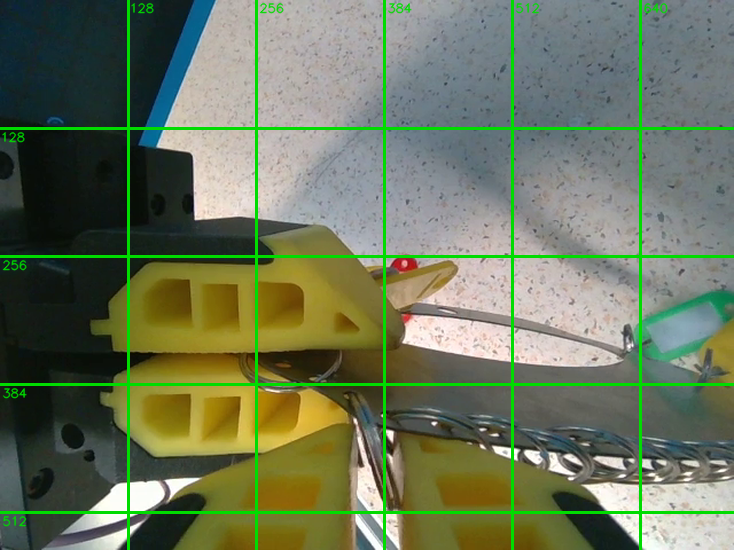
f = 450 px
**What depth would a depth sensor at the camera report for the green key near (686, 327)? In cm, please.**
21.2 cm

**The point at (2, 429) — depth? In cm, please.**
9.9 cm

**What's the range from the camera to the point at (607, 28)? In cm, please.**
25.2 cm

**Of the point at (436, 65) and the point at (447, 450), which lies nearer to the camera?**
the point at (447, 450)

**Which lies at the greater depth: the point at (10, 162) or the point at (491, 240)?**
the point at (491, 240)

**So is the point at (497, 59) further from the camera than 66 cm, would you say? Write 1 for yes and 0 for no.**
0

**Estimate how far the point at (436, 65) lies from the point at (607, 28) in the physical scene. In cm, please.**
11.0 cm

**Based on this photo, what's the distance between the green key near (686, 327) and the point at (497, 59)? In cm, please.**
19.7 cm

